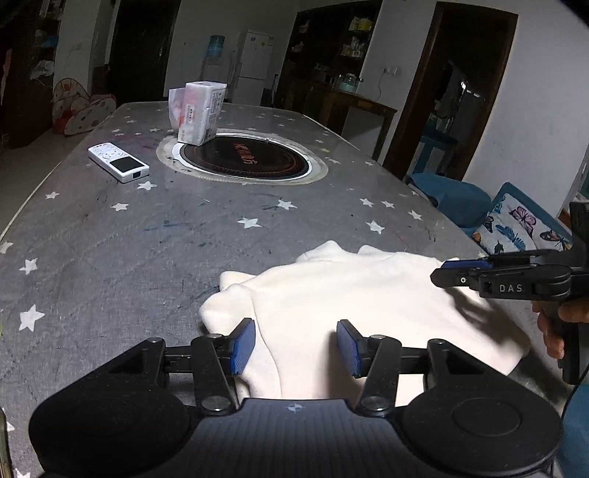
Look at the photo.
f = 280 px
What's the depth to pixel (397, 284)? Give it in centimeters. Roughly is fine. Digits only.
22

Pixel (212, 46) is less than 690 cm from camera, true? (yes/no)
yes

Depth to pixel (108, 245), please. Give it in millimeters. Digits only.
210

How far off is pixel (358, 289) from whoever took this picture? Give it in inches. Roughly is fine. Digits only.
8

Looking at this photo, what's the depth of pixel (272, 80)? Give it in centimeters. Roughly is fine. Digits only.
395

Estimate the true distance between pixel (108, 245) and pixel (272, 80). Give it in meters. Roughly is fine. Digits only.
4.82

